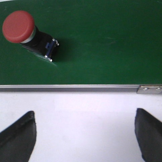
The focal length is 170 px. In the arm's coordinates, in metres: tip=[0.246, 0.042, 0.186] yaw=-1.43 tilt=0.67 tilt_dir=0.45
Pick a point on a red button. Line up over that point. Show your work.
Red button: at (25, 32)
Where the gripper would land: (112, 122)
Offset right in the image ≈ -0.069 m
Offset up in the image ≈ 0.092 m
Image right, in the arm's axes = (cos(yaw), sin(yaw)) = (cos(-1.43), sin(-1.43)) = (0.140, -0.990)
Image up, in the arm's axes = (-sin(yaw), cos(yaw)) = (0.990, 0.140)
Move = offset right * image right + offset up * image up = -0.069 * (0.140, -0.990) + 0.092 * (0.990, 0.140) = (0.081, 0.081) m
Target = tip + move = (0.246, 0.042) + (0.081, 0.081) = (0.327, 0.123) m
Length of the move = sqrt(0.081^2 + 0.081^2) = 0.115 m
Lined up before moving (within 0.02 m)? 0.115 >= 0.02, so no
